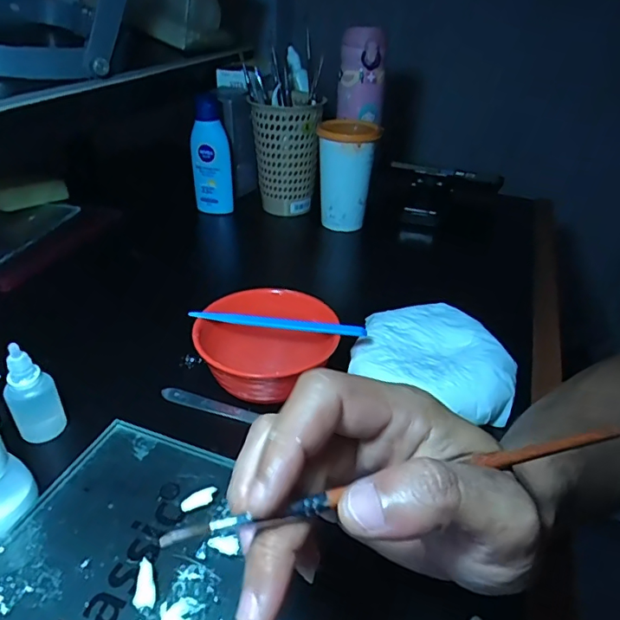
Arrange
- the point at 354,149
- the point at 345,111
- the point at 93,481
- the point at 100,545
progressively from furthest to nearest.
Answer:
the point at 345,111
the point at 354,149
the point at 93,481
the point at 100,545

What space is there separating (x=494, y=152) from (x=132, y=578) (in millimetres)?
1265

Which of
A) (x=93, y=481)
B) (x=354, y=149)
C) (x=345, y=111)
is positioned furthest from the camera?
(x=345, y=111)

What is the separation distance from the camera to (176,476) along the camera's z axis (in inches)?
12.95

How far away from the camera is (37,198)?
2.173 feet

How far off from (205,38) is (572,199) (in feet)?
2.411

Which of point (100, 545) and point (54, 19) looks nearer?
point (100, 545)

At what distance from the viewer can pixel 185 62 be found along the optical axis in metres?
0.661

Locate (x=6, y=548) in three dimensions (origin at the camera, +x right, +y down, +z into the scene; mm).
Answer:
(-170, 133, 281)

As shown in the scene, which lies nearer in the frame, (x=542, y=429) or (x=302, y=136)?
(x=542, y=429)

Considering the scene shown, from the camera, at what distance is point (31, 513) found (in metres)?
0.301

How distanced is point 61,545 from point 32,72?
44.0cm

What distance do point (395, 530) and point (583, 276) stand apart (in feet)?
3.697

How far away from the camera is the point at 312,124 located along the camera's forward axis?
624 mm

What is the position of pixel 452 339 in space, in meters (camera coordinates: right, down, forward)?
(0.114, 0.024, 0.404)

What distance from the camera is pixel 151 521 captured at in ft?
0.988

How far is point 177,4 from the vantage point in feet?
2.401

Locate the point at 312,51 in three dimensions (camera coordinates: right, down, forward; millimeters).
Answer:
(3, -326, 634)

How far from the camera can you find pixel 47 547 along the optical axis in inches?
11.04

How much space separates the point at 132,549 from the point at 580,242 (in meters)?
1.074

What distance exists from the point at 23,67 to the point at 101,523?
1.429ft

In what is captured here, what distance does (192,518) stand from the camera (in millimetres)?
299
